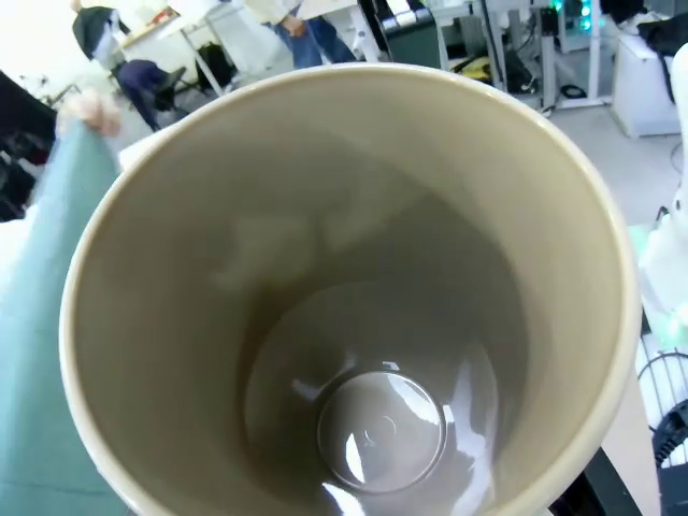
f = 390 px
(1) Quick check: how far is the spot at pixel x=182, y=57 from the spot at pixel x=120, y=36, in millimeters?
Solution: Just about 1060mm.
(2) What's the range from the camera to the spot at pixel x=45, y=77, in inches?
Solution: 123.6in from the camera.
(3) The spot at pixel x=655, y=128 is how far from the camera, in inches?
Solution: Close to 59.4in.
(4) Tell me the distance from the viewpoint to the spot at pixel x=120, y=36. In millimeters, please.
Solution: Roughly 3251mm.
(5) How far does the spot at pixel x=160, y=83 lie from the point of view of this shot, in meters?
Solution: The depth is 2.937m.
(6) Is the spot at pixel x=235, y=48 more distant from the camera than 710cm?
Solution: No.
